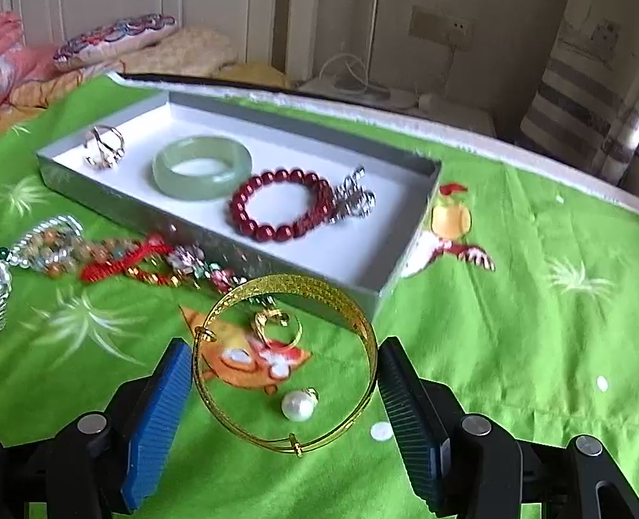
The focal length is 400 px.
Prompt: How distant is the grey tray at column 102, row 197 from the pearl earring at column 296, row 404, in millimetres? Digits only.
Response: 191

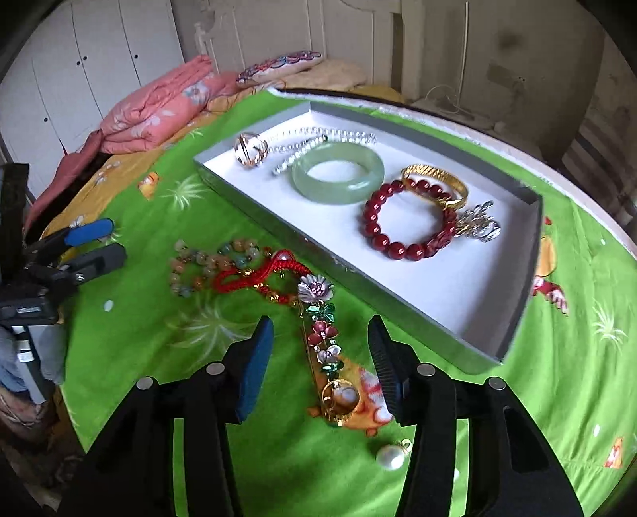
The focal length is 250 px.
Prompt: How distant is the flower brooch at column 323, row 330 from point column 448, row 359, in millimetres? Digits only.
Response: 72

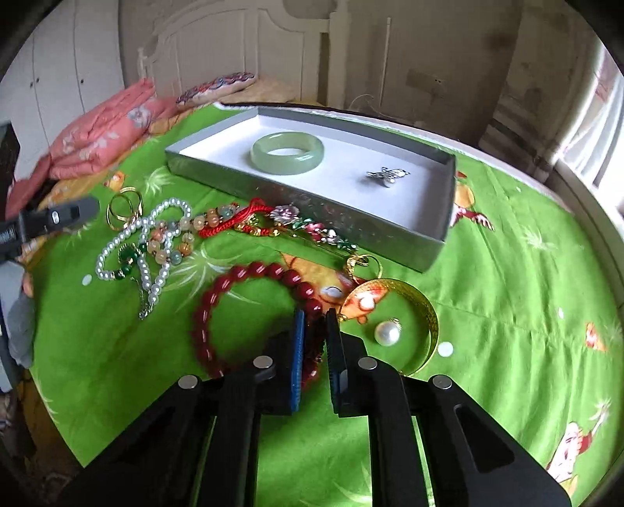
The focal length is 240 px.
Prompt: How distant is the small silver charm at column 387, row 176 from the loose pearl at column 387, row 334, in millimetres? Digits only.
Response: 156

